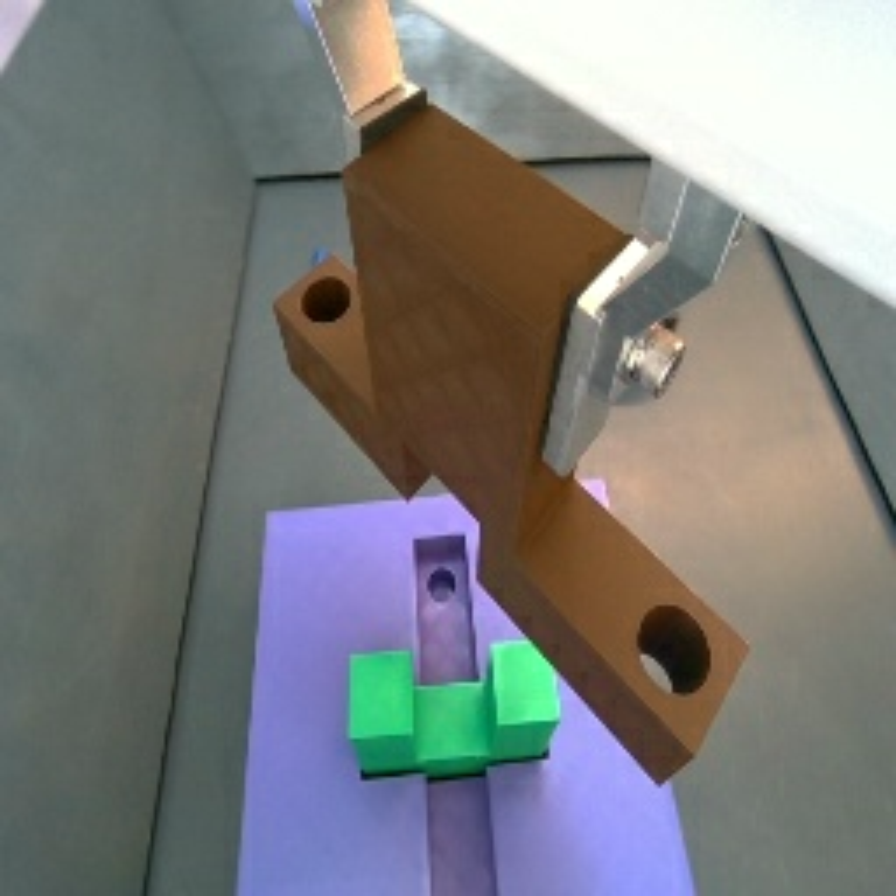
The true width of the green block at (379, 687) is 1.1 inches.
